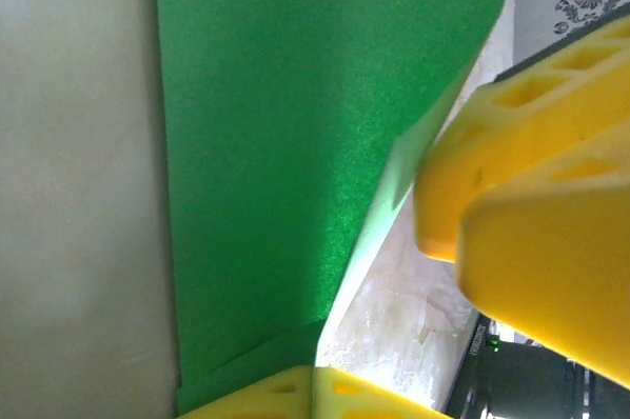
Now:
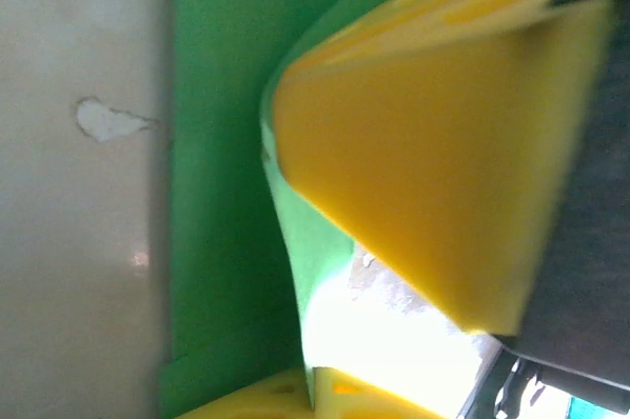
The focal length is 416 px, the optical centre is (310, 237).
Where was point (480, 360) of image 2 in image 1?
[440, 389]
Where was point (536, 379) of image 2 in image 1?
[487, 411]
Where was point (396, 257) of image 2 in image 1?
moved
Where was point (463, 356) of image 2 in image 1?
[427, 381]
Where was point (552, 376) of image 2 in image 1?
[503, 407]
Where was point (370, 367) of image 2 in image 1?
[361, 375]
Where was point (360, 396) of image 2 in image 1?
on the gripper
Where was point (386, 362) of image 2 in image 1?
[372, 373]
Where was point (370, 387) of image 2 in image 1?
on the gripper
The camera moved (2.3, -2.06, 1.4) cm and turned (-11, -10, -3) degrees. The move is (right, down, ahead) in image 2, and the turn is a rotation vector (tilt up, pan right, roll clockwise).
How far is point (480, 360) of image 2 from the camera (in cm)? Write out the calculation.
Same point in image 1: (440, 389)
Lens distortion: small
Corrected for the turn = (440, 389) rotated by (11, 10, 3) degrees = (509, 319)
Parallax in y = 319 − 360 = -41 px
Pixels from centre = 319 − 237 = 82 px
Depth = (focal length × move down − pixels from centre × move ahead) ÷ parallax = (416 × (-2.06) − 82 × 1.4) ÷ (-41) = (-856.96 − 114.8) ÷ (-41) = -971.76 ÷ (-41) = 23.7 cm
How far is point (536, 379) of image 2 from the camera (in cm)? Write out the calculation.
Same point in image 1: (487, 411)
Lens distortion: small
Corrected for the turn = (487, 411) rotated by (11, 10, 3) degrees = (558, 345)
Parallax in y = 345 − 379 = -34 px
Pixels from centre = 345 − 237 = 108 px
Depth = (focal length × move down − pixels from centre × move ahead) ÷ parallax = (416 × (-2.06) − 108 × 1.4) ÷ (-34) = (-856.96 − 151.2) ÷ (-34) = -1008.16 ÷ (-34) = 29.7 cm
